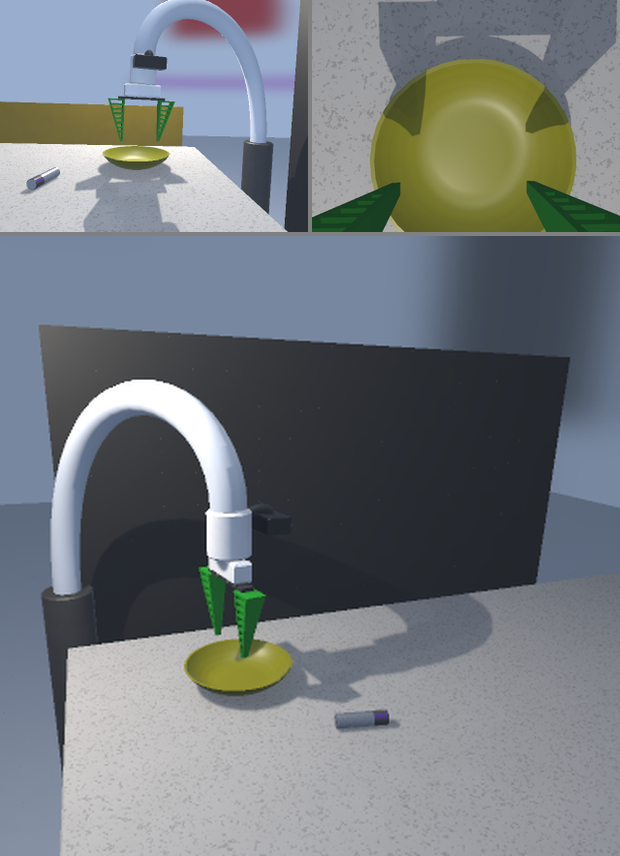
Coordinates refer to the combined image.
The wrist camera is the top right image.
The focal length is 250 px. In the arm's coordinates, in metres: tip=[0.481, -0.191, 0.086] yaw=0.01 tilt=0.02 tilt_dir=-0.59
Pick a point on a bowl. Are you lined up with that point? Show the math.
Bowl: pixel (472, 157)
Where the gripper would land: (462, 164)
Offset right in the picture ≈ 0.008 m
Offset up in the picture ≈ 0.006 m
Picture right, in the arm's axes = (cos(yaw), sin(yaw)) = (cos(0.01), sin(0.01)) = (1.000, 0.010)
Picture up, in the arm's axes = (-sin(yaw), cos(yaw)) = (-0.010, 1.000)
Move = offset right × picture right + offset up × picture up = 0.008 × (1.000, 0.010) + 0.006 × (-0.010, 1.000) = (0.008, 0.006) m
Goal = tip + move = (0.481, -0.191) + (0.008, 0.006) = (0.489, -0.185) m
Distance to move = √(0.008² + 0.006²) = 0.010 m
Lined up (within 0.02 m)? 0.010 < 0.02, so yes
